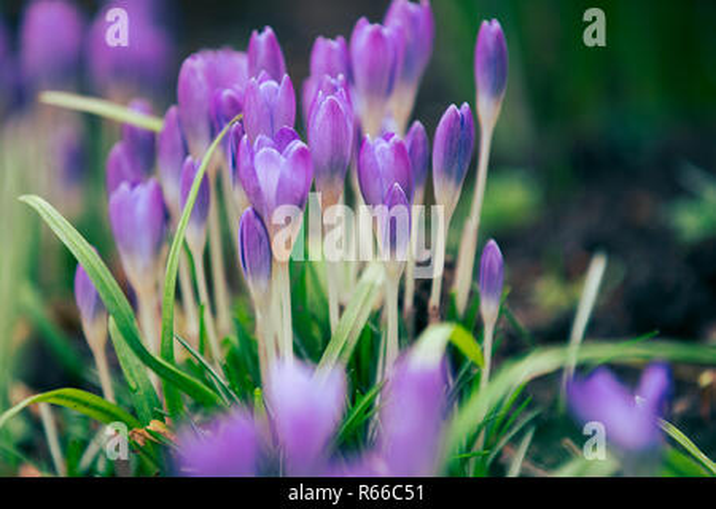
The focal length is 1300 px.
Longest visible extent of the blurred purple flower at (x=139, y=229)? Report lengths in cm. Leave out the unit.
3.7
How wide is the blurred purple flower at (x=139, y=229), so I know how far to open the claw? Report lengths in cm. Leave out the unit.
1.9
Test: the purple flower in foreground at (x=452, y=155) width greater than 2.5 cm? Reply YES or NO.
NO
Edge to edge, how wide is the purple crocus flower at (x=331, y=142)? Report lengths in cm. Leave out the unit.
1.4
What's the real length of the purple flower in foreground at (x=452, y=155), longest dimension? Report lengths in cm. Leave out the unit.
3.9
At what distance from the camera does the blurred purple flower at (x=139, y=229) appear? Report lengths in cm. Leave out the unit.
46.1
